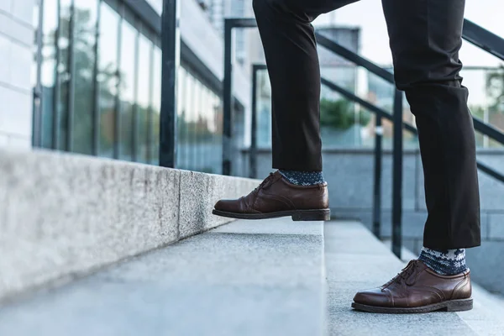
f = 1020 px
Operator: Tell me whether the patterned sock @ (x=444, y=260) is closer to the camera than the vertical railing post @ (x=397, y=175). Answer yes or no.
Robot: yes
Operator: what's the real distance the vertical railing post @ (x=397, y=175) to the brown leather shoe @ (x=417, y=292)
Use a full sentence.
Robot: Measured point to point, the vertical railing post @ (x=397, y=175) and the brown leather shoe @ (x=417, y=292) are 1.81 metres apart.
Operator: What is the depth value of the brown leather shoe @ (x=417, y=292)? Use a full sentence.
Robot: The brown leather shoe @ (x=417, y=292) sits 2.64 metres from the camera.
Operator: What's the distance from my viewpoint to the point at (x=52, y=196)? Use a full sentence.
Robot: In this image, the depth of the point at (x=52, y=196) is roughly 2.01 metres.
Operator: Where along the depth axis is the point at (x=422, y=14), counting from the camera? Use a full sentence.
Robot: As far as I can tell, the point at (x=422, y=14) is 2.54 metres from the camera.
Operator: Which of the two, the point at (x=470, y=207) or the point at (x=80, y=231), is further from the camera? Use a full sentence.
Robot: For the point at (x=470, y=207) versus the point at (x=80, y=231), the deeper object is the point at (x=470, y=207).
